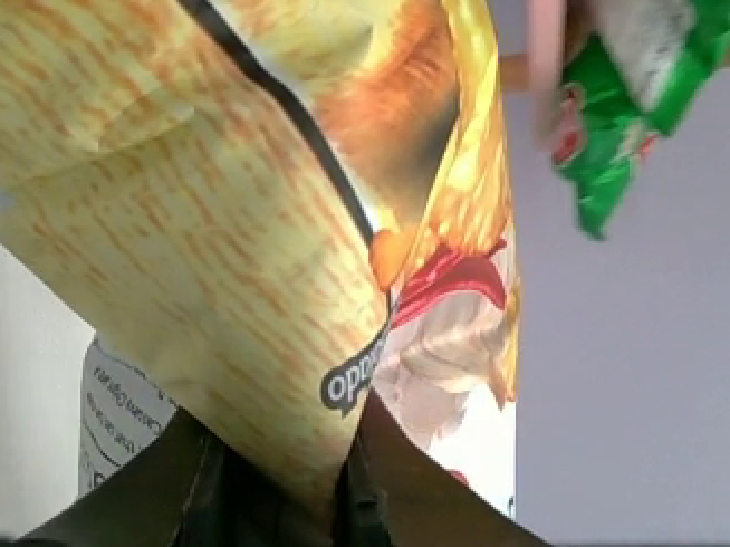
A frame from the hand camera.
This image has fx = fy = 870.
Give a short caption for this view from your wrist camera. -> Gripper at a snack packet
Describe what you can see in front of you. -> A yellowish printed packet reaches down between the dark gripper fingers, with another colourful package behind it and a shiny green wrapper at the upper right against a plain greyish background.
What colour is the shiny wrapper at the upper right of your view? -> Mostly green
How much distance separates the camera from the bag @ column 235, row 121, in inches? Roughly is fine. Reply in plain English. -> Depth: 4in.
